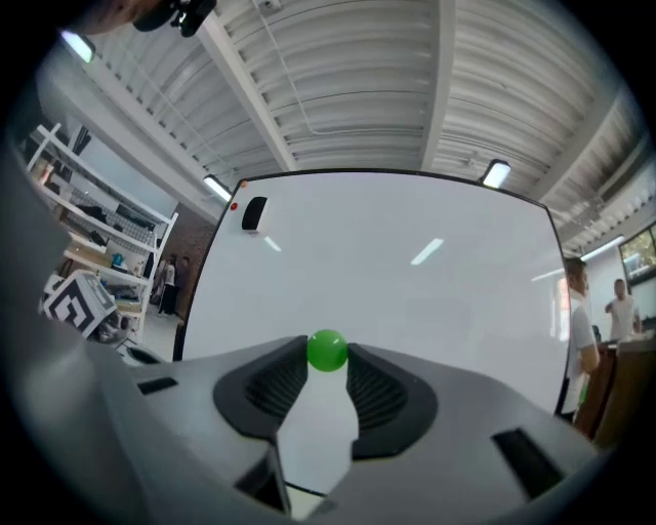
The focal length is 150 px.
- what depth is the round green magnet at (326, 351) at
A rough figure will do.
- approx. 4 in
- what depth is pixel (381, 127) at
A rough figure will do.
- approx. 48 in
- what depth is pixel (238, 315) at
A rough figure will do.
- approx. 14 in
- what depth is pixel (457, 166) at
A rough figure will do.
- approx. 52 in
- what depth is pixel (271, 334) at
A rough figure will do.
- approx. 12 in
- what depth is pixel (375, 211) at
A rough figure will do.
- approx. 14 in
